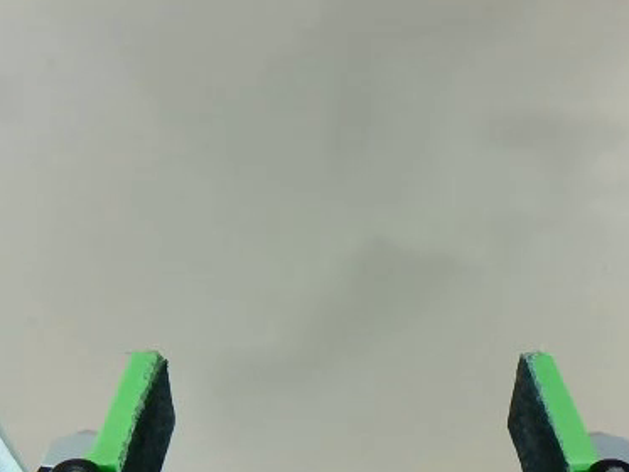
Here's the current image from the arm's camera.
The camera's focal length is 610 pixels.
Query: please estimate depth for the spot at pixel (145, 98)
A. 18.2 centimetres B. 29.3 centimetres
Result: B
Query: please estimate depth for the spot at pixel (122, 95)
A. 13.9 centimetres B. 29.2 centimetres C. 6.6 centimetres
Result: B
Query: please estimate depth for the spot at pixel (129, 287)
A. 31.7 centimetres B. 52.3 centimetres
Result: A
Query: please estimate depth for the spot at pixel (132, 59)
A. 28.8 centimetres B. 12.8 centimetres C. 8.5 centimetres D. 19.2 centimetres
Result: A
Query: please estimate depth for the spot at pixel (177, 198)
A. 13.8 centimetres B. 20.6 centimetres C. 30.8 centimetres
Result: C
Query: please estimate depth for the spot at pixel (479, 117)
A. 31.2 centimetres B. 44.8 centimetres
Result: A
